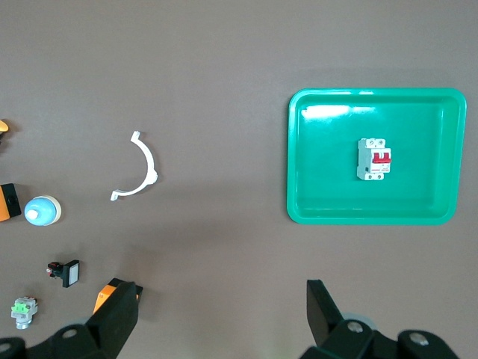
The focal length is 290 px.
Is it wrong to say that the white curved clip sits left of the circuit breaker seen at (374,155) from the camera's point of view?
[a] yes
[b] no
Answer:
b
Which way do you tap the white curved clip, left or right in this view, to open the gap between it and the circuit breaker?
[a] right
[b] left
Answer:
b
